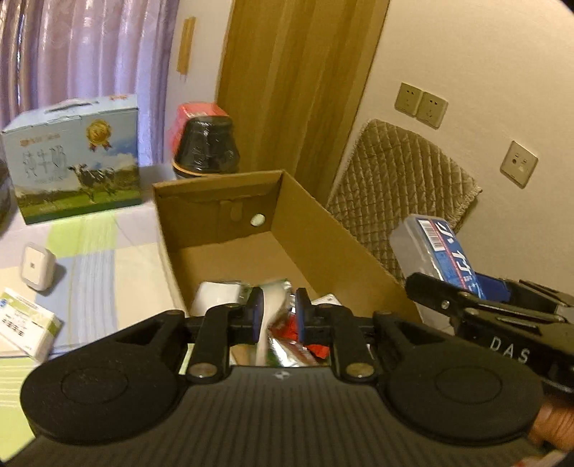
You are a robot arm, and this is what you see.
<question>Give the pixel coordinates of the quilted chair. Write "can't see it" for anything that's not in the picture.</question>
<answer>(395, 187)</answer>
